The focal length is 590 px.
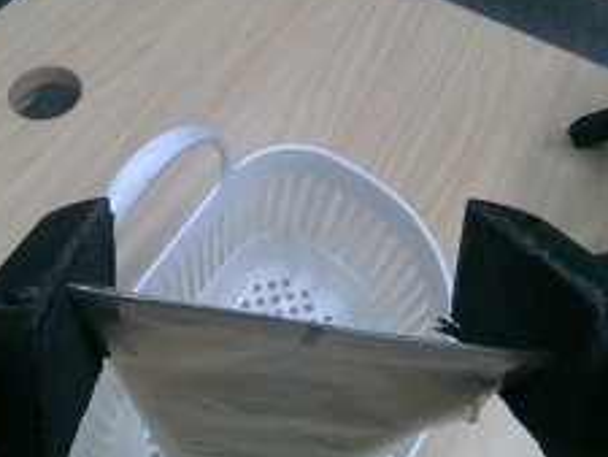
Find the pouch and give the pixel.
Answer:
(285,396)

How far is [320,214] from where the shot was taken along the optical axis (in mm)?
290

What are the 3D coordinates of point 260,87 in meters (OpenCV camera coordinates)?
(-0.031, -0.098, 0.406)

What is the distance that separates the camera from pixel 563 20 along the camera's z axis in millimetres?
1390

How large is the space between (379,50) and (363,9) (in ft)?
0.145

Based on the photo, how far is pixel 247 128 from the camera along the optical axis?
1.269ft

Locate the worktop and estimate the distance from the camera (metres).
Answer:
(312, 25), 0.443 metres

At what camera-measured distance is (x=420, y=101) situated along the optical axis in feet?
1.378

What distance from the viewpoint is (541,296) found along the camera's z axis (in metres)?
0.084

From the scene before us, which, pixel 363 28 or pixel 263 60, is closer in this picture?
pixel 263 60

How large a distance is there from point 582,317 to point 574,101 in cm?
41.0

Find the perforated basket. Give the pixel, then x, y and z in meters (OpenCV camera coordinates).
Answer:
[339,242], at (0.017, 0.006, 0.299)

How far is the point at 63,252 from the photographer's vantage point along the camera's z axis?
0.078 m

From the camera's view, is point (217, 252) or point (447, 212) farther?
point (447, 212)

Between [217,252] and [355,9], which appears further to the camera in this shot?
[355,9]

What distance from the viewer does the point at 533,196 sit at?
39.3 cm

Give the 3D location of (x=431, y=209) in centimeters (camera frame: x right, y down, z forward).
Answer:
(7.7, -1.2, 37.6)

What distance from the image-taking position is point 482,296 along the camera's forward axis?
101mm

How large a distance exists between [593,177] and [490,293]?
1.152 feet

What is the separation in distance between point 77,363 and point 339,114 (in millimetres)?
343
